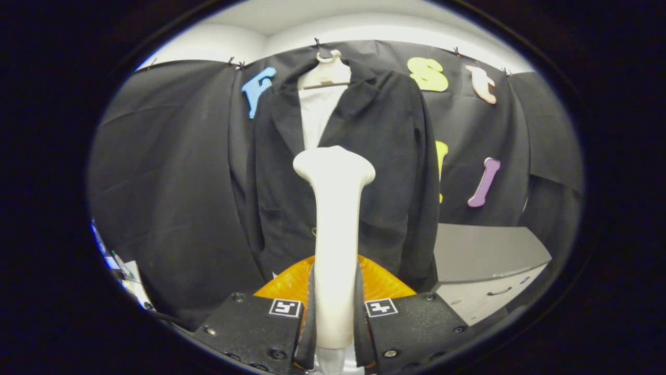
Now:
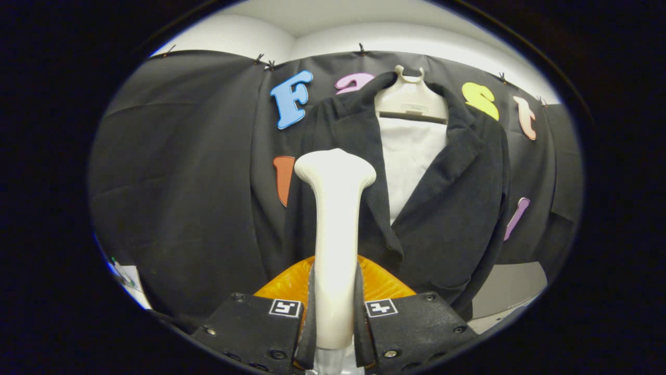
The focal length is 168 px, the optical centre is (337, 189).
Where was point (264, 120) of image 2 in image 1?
[237, 113]
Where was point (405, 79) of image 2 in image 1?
[321, 61]
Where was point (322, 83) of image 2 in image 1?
[284, 75]
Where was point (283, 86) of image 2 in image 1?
[252, 82]
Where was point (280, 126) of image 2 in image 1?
[250, 116]
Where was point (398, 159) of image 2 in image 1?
[312, 115]
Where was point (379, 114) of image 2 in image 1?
[302, 89]
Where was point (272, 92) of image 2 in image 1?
[243, 88]
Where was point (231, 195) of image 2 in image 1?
[214, 180]
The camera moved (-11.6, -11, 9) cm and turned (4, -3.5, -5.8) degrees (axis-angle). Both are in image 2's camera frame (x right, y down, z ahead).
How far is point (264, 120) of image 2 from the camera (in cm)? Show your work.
Same point in image 1: (237, 113)
Lens distortion: too large to triangulate
Depth ≈ 81.0 cm
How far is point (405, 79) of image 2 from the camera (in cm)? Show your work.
Same point in image 1: (321, 61)
Lens distortion: too large to triangulate
Depth ≈ 24.8 cm
